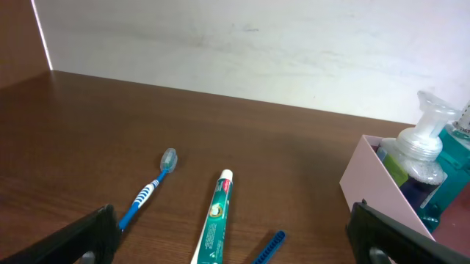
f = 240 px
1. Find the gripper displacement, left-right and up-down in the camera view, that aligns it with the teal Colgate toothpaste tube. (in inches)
1.0 inches to the left, then 5.6 inches down
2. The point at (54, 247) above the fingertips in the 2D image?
No
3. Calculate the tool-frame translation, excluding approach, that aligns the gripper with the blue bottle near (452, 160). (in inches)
9.3 inches to the right, then 2.7 inches down
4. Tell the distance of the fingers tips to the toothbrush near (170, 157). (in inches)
About 10.8 inches
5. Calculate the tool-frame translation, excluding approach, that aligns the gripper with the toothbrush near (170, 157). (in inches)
3.8 inches to the left, then 4.6 inches down
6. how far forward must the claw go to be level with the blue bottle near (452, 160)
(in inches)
About 5.8 inches
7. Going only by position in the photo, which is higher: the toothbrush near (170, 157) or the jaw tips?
The toothbrush near (170, 157)
